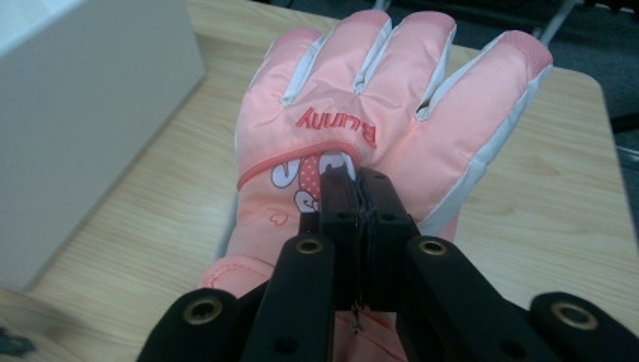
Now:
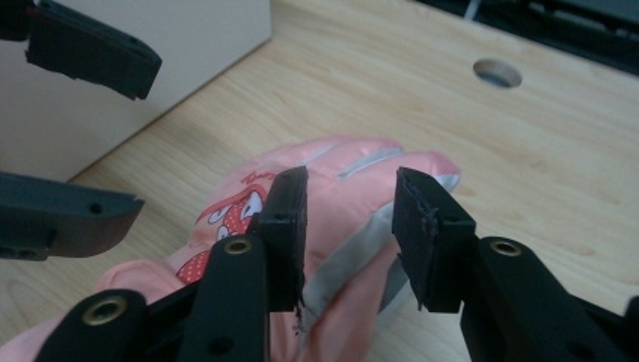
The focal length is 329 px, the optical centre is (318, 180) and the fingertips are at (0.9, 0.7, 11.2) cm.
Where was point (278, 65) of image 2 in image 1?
[217, 99]
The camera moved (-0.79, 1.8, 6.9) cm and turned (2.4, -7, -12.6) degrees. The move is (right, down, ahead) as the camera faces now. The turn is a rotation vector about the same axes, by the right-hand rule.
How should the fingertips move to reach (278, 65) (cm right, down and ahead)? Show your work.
Match in image 1: (217, 99)
Lens distortion: small
With the camera's turn undone = (217, 99) rotated by (-2.4, 7, 12.6) degrees = (278, 100)
Shift in y = 100 − 65 = 35 px
Pixels from centre = 100 − 180 = -80 px
Depth = (focal length × move down − pixels from centre × move ahead) / shift = (329 × 1.8 − (-80) × 6.9) / 35 = (592.2 − (-552)) / 35 = 1144.2 / 35 = 32.7 cm
Right of the camera ≈ -4.1 cm
Down from the camera ≈ -11.5 cm
From the fingertips = (right, down, depth) − fingertips = (-4.1, -11.5, 32.7) − (0.9, 0.7, 11.2) = (-5.0, -12.2, 21.5) cm
Between the fingers? no
